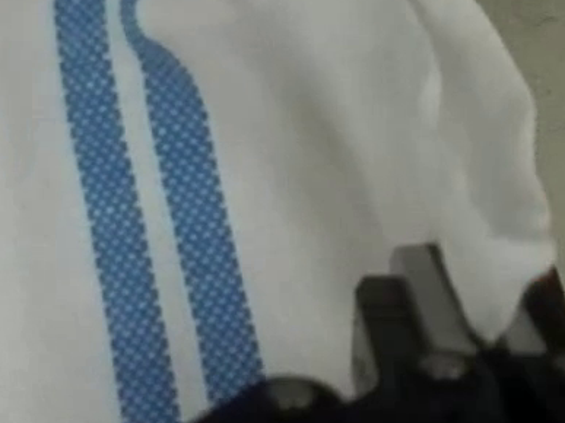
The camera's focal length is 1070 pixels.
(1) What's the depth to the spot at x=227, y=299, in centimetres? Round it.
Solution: Maybe 20 centimetres.
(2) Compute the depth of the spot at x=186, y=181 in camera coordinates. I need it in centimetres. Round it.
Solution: Depth: 21 centimetres.
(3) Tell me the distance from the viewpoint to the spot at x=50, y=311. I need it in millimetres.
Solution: I'd say 207 millimetres.
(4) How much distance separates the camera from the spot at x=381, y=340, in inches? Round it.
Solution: 6 inches from the camera.
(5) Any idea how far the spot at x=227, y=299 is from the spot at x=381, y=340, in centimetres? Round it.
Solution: Around 6 centimetres.
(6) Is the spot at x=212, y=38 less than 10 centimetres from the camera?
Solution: Nope.
